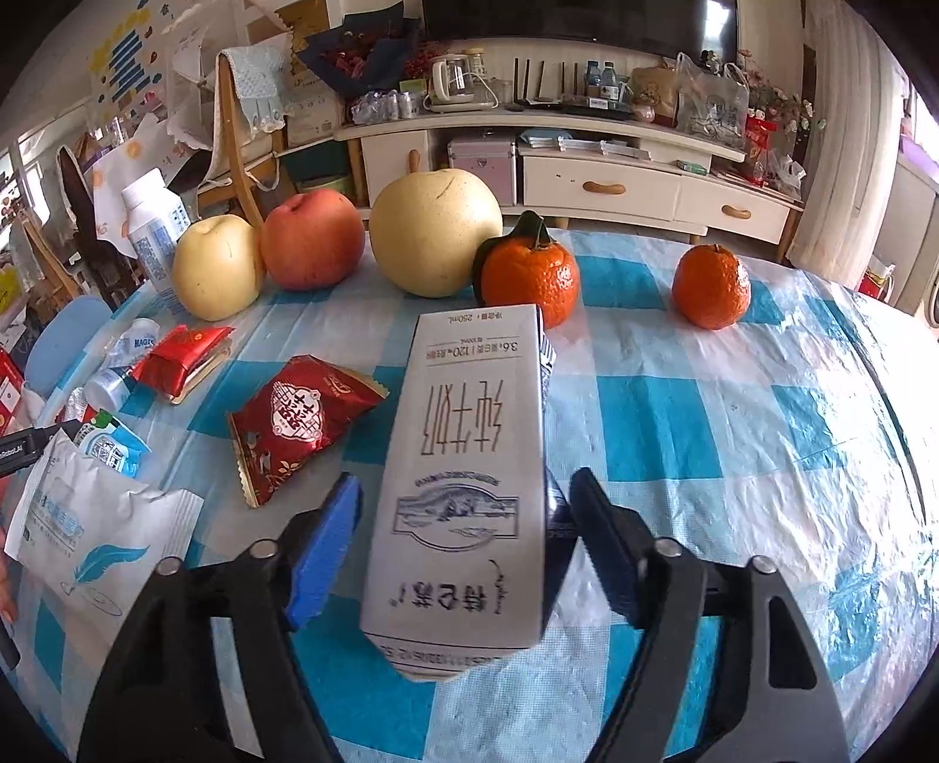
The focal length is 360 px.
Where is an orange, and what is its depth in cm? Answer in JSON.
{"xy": [529, 276], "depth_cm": 16.8}
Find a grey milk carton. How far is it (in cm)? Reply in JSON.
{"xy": [464, 482], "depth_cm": 10.3}
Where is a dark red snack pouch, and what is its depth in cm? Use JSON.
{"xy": [294, 423], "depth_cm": 13.8}
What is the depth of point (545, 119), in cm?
90.1
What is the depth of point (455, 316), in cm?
15.2
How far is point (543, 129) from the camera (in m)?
0.980
